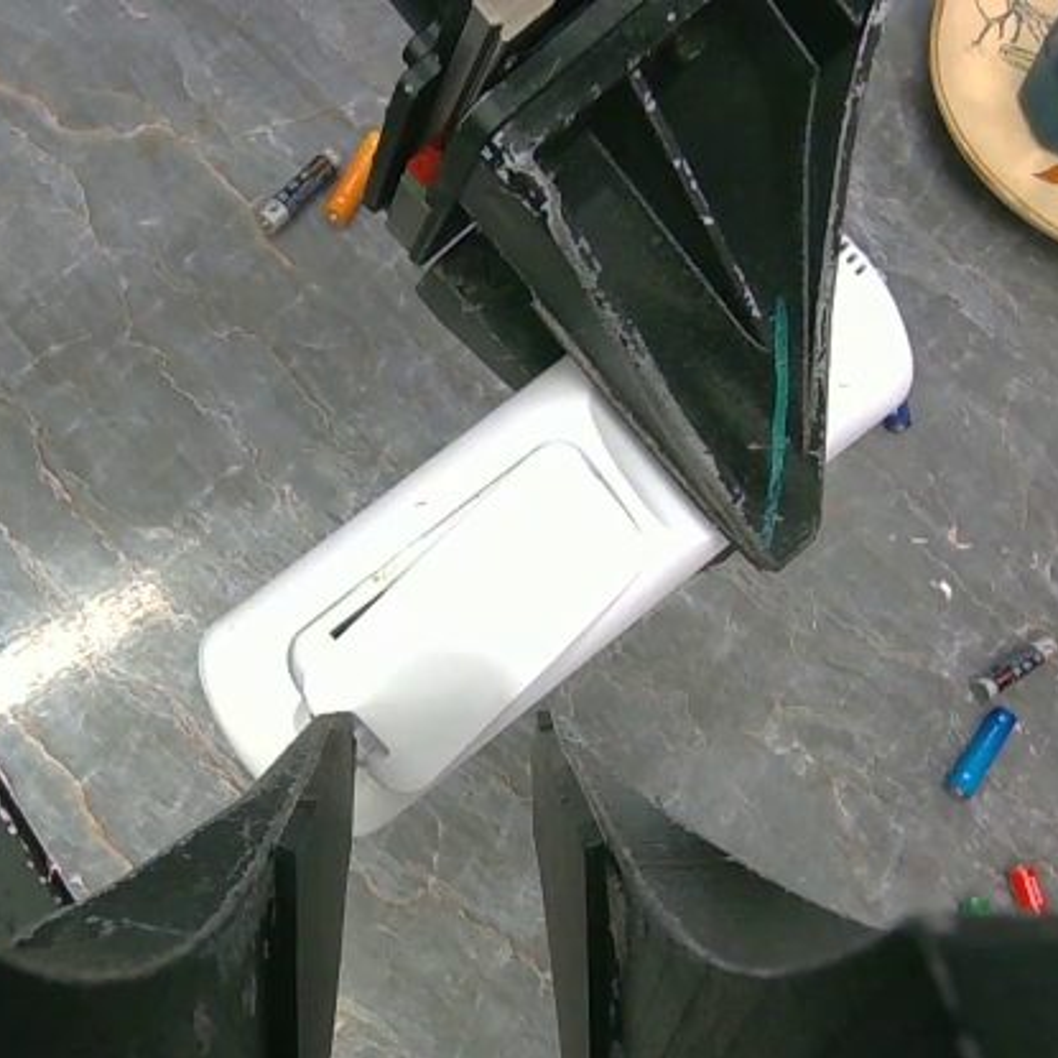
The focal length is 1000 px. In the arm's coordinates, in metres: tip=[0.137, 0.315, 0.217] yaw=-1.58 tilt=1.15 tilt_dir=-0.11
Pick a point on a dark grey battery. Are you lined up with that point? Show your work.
Dark grey battery: at (314, 177)
Where the gripper would land if lowered straight down: (418, 748)
Offset right in the image ≈ -0.008 m
Offset up in the image ≈ 0.245 m
Image right, in the arm's axes = (cos(yaw), sin(yaw)) = (cos(-1.58), sin(-1.58)) = (-0.009, -1.000)
Image up, in the arm's axes = (-sin(yaw), cos(yaw)) = (1.000, -0.009)
Move = offset right · image right + offset up · image up = -0.008 · (-0.009, -1.000) + 0.245 · (1.000, -0.009) = (0.245, 0.006) m
New position = tip + move = (0.137, 0.315) + (0.245, 0.006) = (0.382, 0.321) m
Distance to move = √(0.245² + 0.006²) = 0.245 m
Lined up (within 0.02 m)? 0.245 ≥ 0.02, so no
